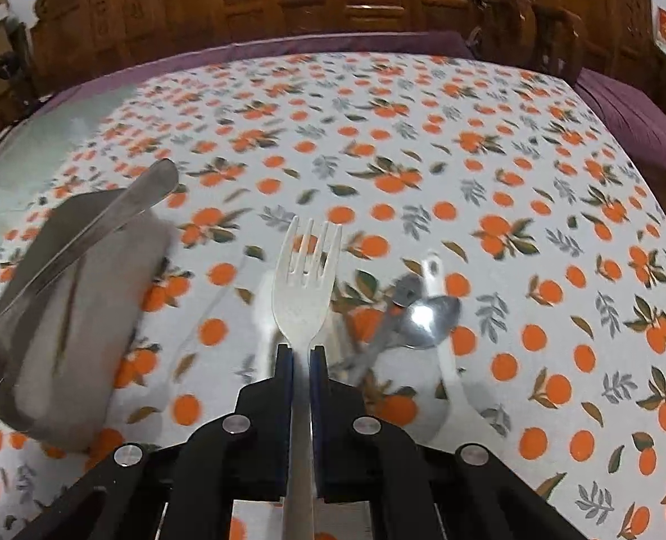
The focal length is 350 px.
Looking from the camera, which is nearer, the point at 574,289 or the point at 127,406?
the point at 127,406

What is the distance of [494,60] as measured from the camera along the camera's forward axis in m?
0.68

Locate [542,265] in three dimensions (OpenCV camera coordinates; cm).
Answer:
(16.6, -0.4, 23.8)

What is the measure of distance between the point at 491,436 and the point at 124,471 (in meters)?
0.19

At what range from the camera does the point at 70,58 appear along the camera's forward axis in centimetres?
109.3

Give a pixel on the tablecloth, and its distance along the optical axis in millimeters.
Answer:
[498,173], 305 millimeters

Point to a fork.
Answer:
(72, 252)

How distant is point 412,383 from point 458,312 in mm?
57

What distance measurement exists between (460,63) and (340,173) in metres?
0.39

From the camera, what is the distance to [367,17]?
94.4cm

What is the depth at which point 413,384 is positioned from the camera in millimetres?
194

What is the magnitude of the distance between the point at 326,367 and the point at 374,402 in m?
0.10

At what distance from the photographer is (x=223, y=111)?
422mm

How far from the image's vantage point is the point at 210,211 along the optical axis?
297 mm

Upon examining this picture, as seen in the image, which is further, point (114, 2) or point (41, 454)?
point (114, 2)

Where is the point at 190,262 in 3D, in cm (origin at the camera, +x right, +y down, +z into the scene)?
(-11.4, -0.6, 26.1)

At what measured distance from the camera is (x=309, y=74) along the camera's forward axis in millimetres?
478

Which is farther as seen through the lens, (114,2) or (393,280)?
(114,2)

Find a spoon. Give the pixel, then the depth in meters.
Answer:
(425, 319), 0.208 meters

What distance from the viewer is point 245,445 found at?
7.3 centimetres
